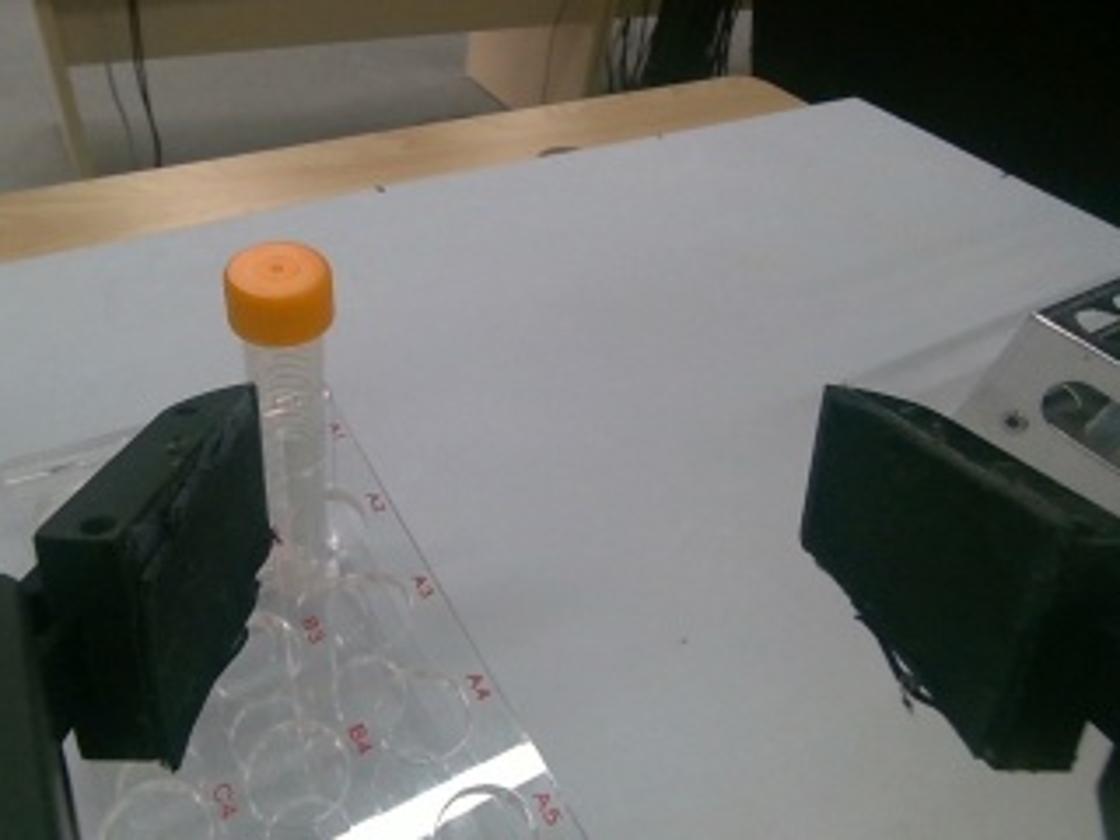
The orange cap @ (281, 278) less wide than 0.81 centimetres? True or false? False
